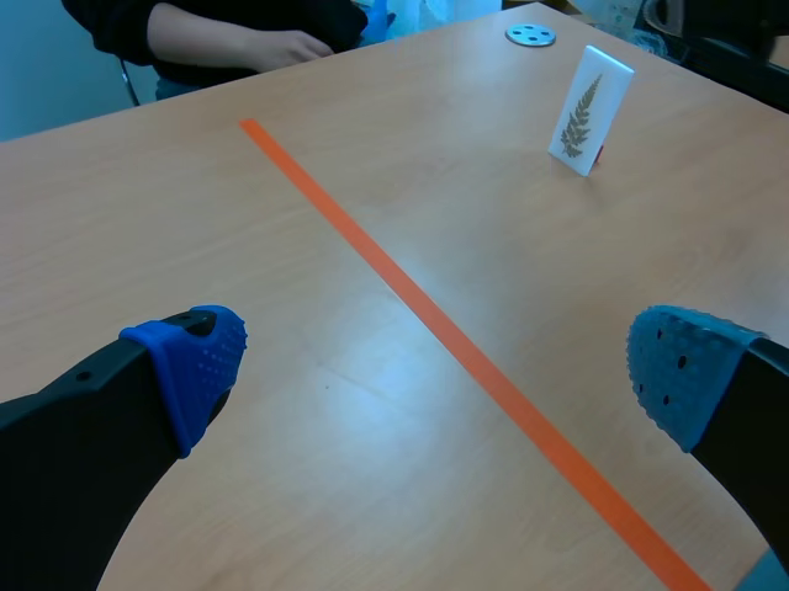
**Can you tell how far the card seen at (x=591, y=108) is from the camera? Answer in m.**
Around 0.478 metres.

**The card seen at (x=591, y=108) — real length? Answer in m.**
Best guess, 0.111 metres.

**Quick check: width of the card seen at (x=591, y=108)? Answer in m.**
Best guess: 0.054 metres.

